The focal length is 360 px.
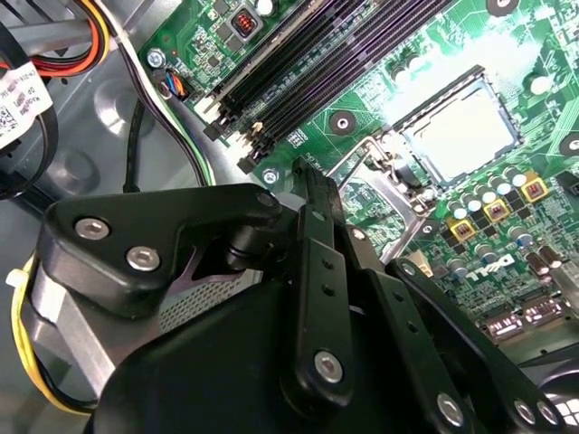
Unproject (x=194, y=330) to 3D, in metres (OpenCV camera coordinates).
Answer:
(-0.017, 0.022, 0.067)

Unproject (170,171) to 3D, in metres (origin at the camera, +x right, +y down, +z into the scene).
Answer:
(-0.064, -0.024, 0.195)

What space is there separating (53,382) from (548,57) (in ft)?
0.831

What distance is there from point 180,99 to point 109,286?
10.8 cm

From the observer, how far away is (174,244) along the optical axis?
81mm

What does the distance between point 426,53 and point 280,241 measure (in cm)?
10.2

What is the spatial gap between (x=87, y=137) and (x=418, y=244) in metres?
0.188

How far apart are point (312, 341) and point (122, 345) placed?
0.036 m

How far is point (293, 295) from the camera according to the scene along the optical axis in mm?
82

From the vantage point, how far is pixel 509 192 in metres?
0.177

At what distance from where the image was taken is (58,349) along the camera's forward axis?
0.082 metres

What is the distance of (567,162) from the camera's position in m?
0.168

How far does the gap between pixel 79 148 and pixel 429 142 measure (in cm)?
18.0

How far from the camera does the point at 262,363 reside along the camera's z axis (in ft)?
0.218

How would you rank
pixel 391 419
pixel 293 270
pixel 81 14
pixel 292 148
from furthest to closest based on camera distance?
pixel 292 148 → pixel 81 14 → pixel 293 270 → pixel 391 419

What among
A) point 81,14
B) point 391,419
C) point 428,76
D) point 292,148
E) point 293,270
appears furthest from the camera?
point 292,148

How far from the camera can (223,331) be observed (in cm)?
6.9

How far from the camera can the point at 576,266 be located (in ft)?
0.643

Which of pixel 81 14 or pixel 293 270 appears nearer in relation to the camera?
pixel 293 270

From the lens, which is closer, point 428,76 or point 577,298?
point 428,76

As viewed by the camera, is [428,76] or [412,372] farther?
[428,76]

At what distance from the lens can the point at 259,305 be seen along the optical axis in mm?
79

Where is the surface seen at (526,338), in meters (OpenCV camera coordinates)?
(0.143, 0.075, 0.213)
